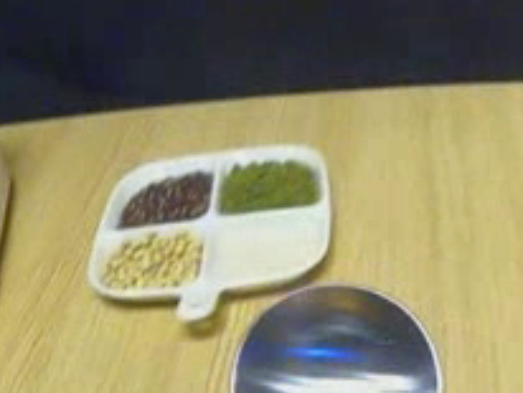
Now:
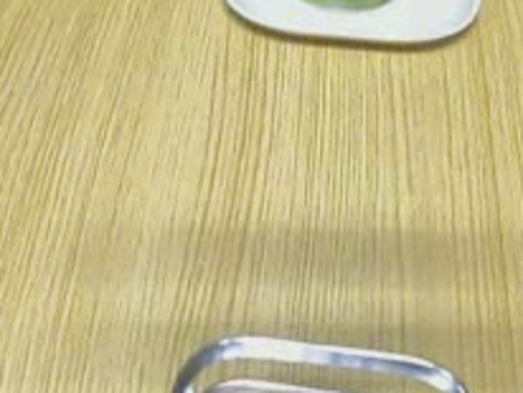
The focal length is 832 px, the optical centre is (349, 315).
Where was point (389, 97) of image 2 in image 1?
out of view
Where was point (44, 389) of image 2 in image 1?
out of view
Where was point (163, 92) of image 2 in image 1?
out of view
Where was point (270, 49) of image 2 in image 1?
out of view
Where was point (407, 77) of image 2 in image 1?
out of view
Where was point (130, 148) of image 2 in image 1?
out of view
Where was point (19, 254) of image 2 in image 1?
out of view
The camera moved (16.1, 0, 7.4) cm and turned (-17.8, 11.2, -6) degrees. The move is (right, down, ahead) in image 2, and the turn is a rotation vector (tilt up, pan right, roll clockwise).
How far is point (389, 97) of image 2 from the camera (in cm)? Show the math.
Match in image 1: out of view, so can't triangulate
Depth ~ 38.2 cm
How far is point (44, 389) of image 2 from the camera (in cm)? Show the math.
Match in image 1: out of view, so can't triangulate
Depth ~ 29.4 cm
